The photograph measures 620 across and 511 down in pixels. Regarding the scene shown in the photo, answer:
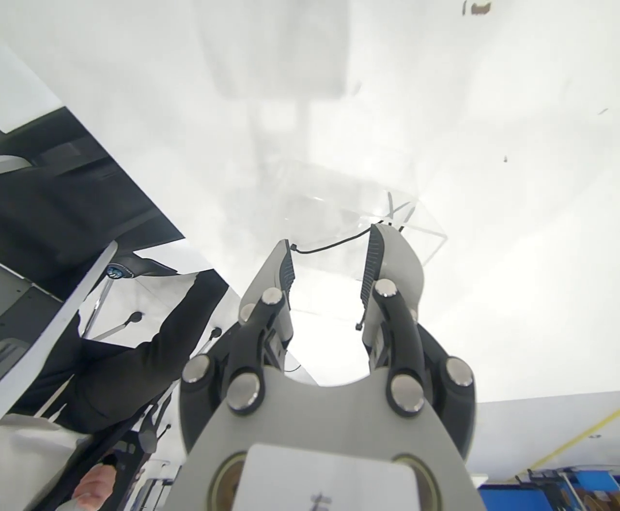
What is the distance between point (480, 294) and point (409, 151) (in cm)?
16.4

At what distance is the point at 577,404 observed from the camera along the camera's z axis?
202.6 cm

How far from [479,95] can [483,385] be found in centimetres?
40.4

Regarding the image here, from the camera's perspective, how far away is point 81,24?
3.85 inches

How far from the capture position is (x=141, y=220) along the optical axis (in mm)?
508

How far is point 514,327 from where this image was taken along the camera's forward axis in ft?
0.780

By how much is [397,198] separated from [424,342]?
10.0 cm

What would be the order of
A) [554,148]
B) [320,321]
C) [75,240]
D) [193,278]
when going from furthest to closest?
1. [193,278]
2. [75,240]
3. [320,321]
4. [554,148]

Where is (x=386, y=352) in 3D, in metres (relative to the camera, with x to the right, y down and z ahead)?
(0.018, 0.036, 0.068)

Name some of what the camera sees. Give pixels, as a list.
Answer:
- black zip tie (336, 245)

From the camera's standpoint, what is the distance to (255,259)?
0.610ft

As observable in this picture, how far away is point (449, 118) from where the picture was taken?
119mm

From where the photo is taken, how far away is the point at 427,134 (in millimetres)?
124

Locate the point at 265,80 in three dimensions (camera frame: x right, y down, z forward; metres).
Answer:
(-0.032, -0.082, 0.111)

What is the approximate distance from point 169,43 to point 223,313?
1493 millimetres

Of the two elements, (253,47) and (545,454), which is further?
(545,454)

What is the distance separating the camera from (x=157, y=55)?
105mm

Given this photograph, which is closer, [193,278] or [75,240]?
[75,240]
